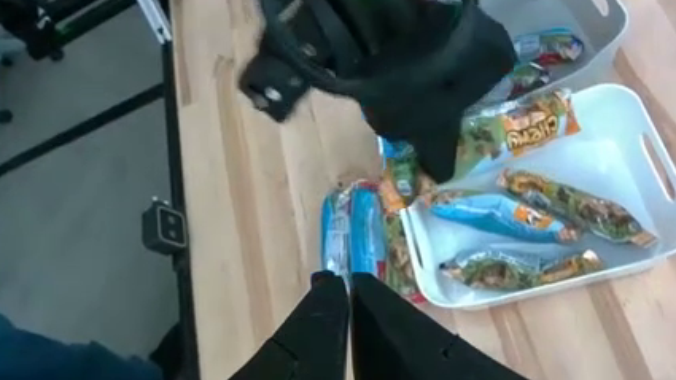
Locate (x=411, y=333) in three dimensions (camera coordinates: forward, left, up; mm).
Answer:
(76, -11, -21)

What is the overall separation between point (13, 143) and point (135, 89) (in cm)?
68.3

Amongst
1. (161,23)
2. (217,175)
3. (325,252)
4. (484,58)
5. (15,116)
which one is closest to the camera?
(484,58)

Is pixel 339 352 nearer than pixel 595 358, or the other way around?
pixel 339 352

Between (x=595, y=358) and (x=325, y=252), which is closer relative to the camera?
(x=595, y=358)

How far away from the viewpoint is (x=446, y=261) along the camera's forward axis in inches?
18.74

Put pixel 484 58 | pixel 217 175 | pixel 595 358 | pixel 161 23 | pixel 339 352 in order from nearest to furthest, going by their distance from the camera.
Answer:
pixel 339 352 → pixel 484 58 → pixel 595 358 → pixel 217 175 → pixel 161 23

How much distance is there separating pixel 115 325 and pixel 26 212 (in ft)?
2.399

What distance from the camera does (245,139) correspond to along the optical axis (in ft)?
2.066

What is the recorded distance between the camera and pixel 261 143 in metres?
0.618

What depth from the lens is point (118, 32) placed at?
7.137 ft

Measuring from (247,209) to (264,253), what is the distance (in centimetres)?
6.1

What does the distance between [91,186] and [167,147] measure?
4.700 ft

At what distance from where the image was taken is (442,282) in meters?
0.460

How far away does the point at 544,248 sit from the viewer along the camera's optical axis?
0.443 m

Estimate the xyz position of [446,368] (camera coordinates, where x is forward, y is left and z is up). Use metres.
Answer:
(0.066, -0.014, -0.023)

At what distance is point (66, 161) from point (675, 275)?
2.107 metres

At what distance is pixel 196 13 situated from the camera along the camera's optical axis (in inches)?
29.42

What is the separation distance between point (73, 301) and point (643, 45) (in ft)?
5.974

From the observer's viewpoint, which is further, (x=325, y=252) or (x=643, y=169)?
(x=325, y=252)

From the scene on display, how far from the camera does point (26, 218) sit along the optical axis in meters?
1.995

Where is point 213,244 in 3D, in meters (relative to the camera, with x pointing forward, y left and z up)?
(0.592, 0.144, -0.063)

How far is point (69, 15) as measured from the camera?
845mm
